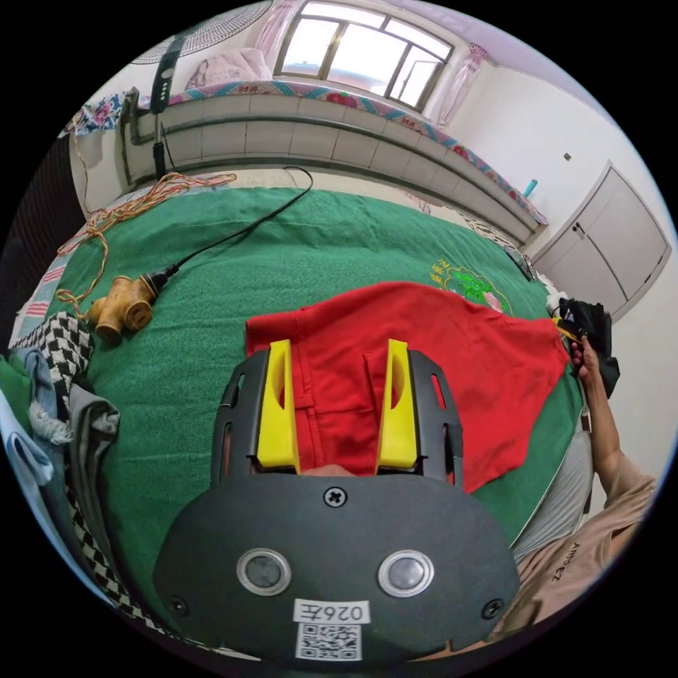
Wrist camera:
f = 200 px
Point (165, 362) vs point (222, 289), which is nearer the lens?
Point (165, 362), I think.

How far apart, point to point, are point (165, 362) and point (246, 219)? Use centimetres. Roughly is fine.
The distance is about 23 centimeters.

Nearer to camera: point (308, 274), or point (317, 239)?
Closer: point (308, 274)

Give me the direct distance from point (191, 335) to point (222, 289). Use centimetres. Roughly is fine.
Estimated: 6 centimeters.

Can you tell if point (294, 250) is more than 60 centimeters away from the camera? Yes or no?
no

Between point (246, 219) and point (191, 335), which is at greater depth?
Point (246, 219), by depth.

